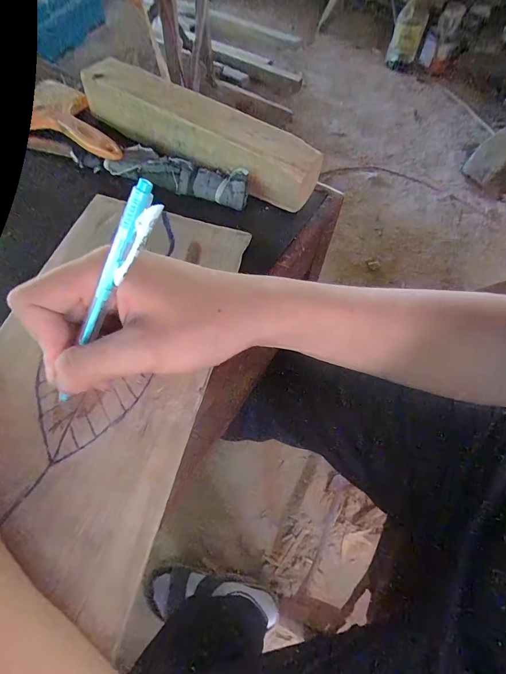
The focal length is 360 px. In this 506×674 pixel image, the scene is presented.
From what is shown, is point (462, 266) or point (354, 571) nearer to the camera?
point (354, 571)

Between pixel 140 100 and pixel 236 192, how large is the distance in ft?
0.407

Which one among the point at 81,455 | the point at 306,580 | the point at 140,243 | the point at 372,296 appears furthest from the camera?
the point at 306,580

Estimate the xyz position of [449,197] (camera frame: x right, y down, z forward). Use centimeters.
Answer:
(81.6, -58.0, 148.8)

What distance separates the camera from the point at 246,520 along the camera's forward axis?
840mm

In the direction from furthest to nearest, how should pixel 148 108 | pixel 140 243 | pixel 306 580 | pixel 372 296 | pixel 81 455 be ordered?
1. pixel 306 580
2. pixel 148 108
3. pixel 372 296
4. pixel 81 455
5. pixel 140 243

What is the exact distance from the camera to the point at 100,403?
0.215 meters

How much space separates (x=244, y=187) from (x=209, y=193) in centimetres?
3.3

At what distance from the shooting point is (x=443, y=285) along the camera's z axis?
1.364 m

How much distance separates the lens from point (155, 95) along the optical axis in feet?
1.082

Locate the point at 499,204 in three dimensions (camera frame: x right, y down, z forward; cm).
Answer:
(99.4, -53.4, 144.6)

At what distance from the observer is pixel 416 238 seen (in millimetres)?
1338

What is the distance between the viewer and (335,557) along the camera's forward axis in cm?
81.1

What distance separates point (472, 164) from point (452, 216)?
1.244 feet

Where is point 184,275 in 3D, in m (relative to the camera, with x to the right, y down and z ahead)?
(-0.037, -0.034, 0.196)

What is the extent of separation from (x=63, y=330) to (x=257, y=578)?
80.8cm

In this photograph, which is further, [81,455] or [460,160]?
[460,160]

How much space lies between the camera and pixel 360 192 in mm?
1425

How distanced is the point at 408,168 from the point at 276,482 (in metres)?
1.369

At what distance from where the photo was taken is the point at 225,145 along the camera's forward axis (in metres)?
0.314

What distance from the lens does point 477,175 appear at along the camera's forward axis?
154.9 cm

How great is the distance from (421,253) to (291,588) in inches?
45.17

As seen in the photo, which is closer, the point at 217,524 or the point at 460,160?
the point at 217,524
